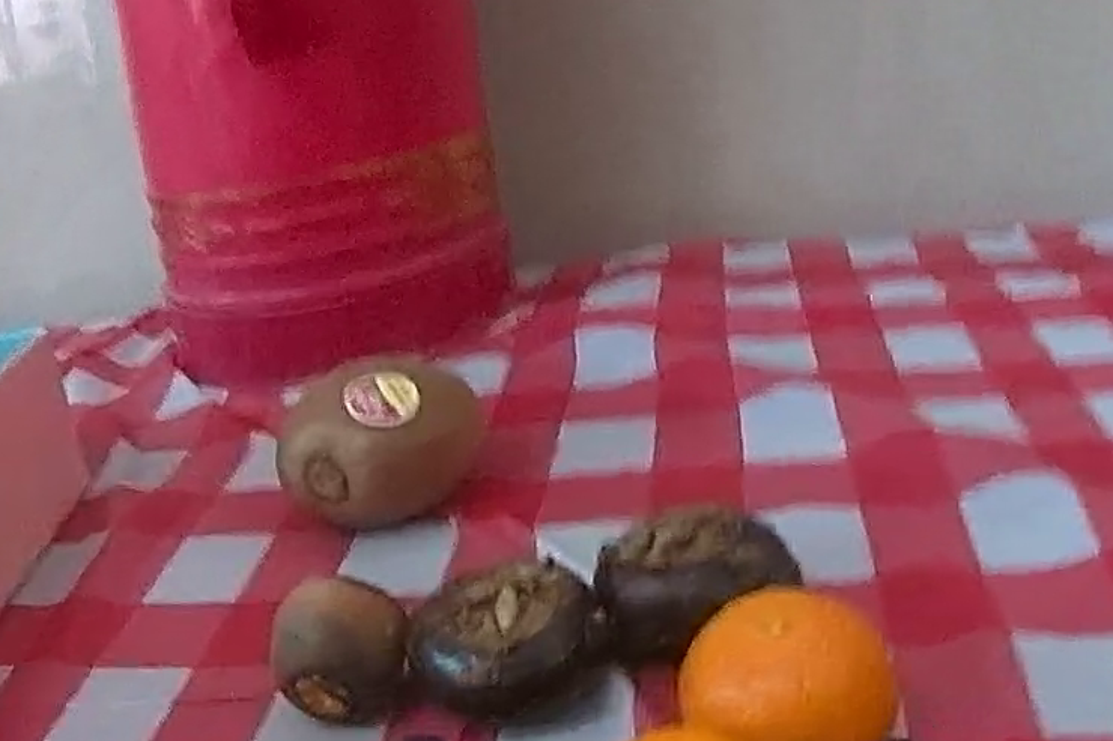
### Which way should the camera pan to bring the kiwi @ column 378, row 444 to the middle of the frame: left or right?
left

### Suppose the kiwi gets flicked horizontally so it crosses the whole picture before leaving. Does it go right or left?
right

